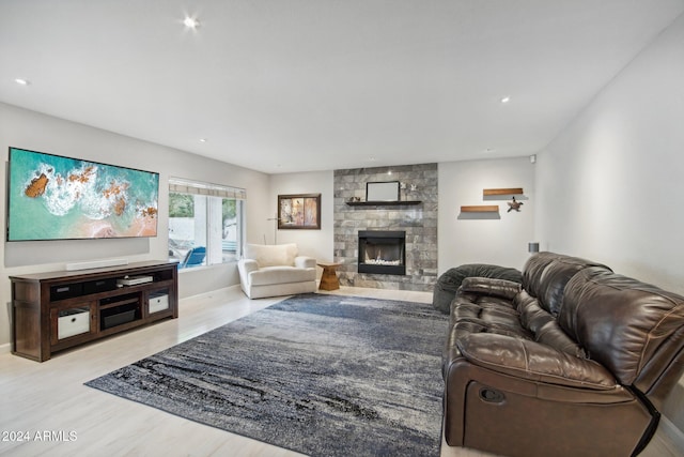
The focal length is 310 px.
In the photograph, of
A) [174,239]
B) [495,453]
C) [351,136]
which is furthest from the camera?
[174,239]

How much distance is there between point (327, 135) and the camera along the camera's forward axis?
402 cm

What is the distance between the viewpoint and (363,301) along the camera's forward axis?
5.04 m

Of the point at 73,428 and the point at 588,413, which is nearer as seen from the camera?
the point at 588,413

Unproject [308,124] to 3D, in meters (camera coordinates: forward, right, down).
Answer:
(3.59, -0.39, -1.21)

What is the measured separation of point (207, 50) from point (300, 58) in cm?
62

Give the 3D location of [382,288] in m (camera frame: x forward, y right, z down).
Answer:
(6.15, 0.80, 1.20)

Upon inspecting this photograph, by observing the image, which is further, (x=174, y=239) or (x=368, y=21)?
(x=174, y=239)

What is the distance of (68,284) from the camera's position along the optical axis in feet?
9.80

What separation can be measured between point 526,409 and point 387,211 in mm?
4839

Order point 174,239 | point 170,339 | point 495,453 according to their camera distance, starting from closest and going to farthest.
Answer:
1. point 495,453
2. point 170,339
3. point 174,239

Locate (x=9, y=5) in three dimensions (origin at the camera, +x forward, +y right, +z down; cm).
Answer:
(162, -176, -118)

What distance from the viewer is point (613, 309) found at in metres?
1.42

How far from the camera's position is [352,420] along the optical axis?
195cm

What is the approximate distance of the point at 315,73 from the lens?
93.0 inches

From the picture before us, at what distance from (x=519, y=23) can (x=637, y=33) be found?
777 millimetres

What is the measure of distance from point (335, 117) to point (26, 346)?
3700 mm

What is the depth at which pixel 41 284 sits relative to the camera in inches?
108

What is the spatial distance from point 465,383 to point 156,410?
196 centimetres

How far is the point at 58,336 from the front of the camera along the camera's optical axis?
2.87 meters

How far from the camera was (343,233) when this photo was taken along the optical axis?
21.2 feet

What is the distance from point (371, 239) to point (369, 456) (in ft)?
15.7

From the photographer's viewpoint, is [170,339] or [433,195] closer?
[170,339]
